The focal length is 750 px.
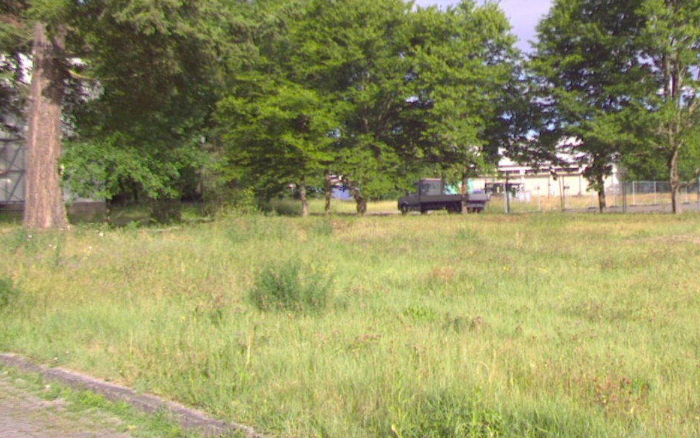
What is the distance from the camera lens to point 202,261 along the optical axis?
41.0 ft

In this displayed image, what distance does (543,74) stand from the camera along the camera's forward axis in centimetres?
2740

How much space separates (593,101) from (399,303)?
19.1 metres

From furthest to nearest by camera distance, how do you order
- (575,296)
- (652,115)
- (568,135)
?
(568,135), (652,115), (575,296)

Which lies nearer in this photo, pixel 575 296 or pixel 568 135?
pixel 575 296

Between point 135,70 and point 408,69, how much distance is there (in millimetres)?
11926

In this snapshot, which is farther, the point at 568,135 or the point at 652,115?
the point at 568,135

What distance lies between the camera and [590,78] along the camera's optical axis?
2754cm

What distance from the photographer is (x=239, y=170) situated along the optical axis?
1438 inches

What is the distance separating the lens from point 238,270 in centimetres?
1185

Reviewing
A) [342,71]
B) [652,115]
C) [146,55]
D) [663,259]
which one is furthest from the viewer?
[342,71]

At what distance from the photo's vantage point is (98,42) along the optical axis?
2025 centimetres

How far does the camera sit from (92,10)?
19.6m

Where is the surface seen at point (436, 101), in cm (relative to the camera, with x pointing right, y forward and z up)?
(361, 3083, 473)

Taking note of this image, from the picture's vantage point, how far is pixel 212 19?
63.2ft

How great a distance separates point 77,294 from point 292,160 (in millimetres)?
24841

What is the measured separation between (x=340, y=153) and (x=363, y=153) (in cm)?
128

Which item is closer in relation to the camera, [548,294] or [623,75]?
[548,294]

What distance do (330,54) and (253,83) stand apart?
12.4 ft

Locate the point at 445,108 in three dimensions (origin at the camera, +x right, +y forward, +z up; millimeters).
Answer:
(3865, 30060, 4346)

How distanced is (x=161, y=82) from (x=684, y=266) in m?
17.4

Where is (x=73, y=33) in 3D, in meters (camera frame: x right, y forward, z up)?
(-7.90, 23.28, 5.27)

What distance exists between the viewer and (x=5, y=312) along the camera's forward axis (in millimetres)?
9146
